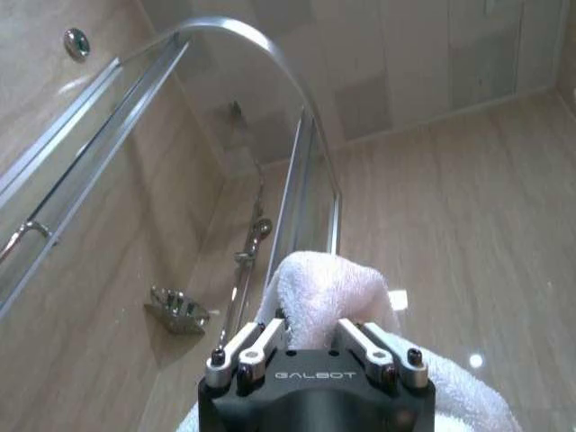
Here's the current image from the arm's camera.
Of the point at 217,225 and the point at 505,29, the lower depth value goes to the point at 505,29.
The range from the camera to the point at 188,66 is 175cm.
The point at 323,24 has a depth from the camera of 151cm.
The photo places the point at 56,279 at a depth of 107cm.
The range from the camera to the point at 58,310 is 107cm.
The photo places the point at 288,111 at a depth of 181cm.
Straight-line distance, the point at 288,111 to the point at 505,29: 114cm.
